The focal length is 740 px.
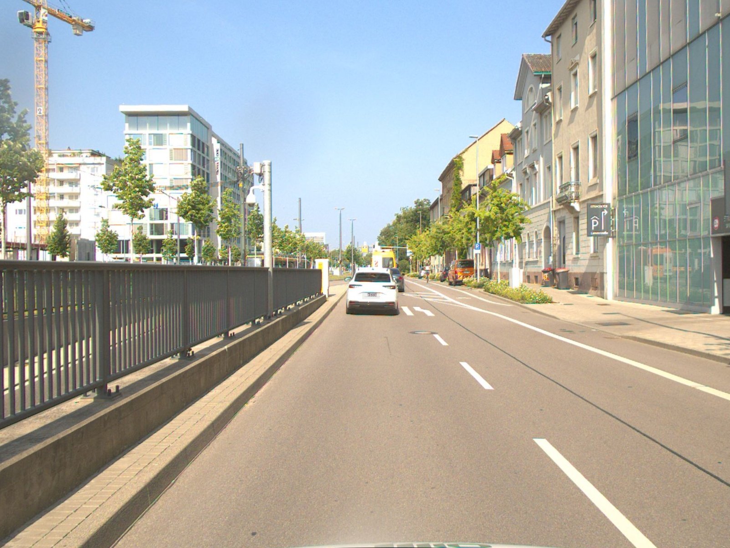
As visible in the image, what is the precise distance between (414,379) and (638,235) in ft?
77.3

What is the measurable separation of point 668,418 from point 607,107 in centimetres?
2939

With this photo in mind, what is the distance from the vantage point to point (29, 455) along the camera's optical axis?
13.4 ft

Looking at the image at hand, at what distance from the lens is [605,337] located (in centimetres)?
1926

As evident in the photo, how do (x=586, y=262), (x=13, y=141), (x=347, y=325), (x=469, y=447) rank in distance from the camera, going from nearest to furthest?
1. (x=469, y=447)
2. (x=13, y=141)
3. (x=347, y=325)
4. (x=586, y=262)

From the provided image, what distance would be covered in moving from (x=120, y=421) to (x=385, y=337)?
481 inches

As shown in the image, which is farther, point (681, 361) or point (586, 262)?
point (586, 262)

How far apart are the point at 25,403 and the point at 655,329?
18358 millimetres

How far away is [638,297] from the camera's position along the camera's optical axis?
31397 mm

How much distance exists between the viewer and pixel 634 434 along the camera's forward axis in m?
7.14

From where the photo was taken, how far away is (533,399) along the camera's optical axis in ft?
29.8

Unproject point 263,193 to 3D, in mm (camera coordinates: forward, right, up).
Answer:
(14936, -2035, 1543)

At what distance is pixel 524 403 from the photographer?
8.81m

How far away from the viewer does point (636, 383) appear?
10715mm

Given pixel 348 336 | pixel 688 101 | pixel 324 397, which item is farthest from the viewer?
pixel 688 101

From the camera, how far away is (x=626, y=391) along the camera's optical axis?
998 centimetres

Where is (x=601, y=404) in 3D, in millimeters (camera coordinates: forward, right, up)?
(8768, 2840, -1493)

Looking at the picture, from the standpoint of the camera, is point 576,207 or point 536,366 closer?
point 536,366

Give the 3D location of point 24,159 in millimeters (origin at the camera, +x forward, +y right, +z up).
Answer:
(18178, -8233, 2649)

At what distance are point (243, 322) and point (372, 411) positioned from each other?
4316 mm

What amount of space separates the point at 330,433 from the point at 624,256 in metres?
28.7

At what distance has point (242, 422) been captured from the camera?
7546 millimetres

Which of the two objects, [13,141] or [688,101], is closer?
[13,141]
